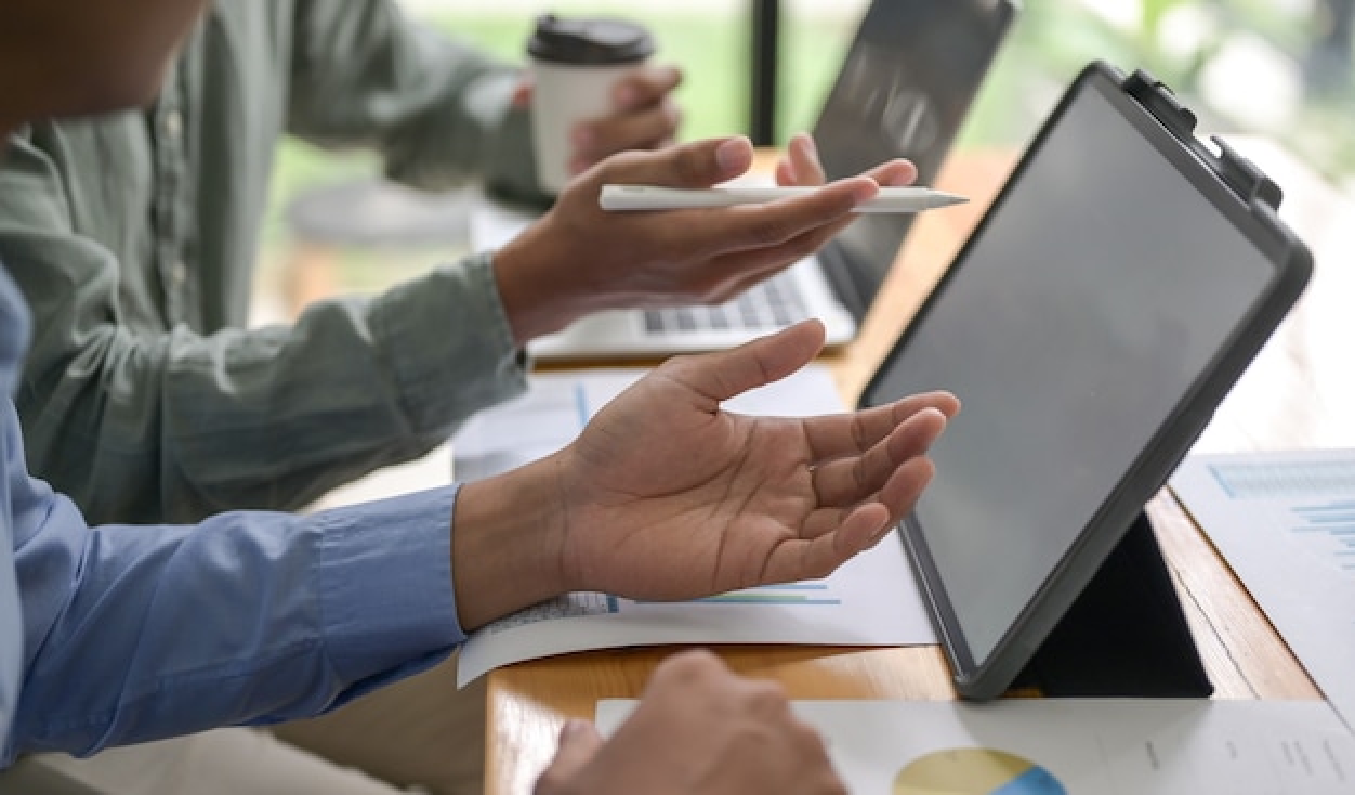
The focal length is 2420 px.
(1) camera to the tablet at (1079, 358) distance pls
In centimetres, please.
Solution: 102.0 centimetres.
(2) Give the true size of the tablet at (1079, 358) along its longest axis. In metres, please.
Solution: 0.259 metres.
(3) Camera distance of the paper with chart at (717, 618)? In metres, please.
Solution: 1.034 metres.
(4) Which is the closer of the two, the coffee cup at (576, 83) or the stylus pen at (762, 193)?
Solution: The stylus pen.
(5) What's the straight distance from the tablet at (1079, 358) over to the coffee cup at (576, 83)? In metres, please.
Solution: 0.523 metres.
